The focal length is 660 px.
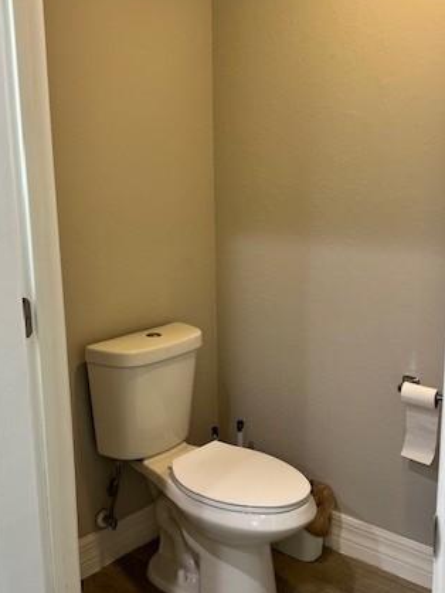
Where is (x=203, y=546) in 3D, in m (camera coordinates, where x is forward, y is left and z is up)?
(2.10, 0.06, -0.80)

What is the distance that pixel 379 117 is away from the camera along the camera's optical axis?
2113 mm

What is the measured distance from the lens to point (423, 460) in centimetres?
210

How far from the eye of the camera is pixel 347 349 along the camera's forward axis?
7.57ft

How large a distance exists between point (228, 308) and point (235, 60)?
94 cm

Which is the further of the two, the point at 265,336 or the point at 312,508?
the point at 265,336

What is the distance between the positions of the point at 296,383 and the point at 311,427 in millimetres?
170

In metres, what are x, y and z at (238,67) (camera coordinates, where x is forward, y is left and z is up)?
(2.43, -0.06, 0.84)

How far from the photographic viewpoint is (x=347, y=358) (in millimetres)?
2312

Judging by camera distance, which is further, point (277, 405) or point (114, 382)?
point (277, 405)

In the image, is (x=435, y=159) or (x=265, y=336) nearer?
(x=435, y=159)

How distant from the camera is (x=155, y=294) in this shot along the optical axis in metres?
2.41

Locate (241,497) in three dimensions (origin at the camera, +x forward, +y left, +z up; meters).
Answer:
(1.93, -0.06, -0.59)

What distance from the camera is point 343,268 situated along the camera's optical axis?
227 cm

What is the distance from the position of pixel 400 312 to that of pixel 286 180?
615mm

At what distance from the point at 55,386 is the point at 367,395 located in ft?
3.91

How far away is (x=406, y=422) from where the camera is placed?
2.17 m

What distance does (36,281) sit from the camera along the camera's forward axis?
1424mm

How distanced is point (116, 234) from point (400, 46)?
1.08 metres

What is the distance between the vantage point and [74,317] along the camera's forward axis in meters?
2.15

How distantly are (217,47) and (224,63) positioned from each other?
7 cm
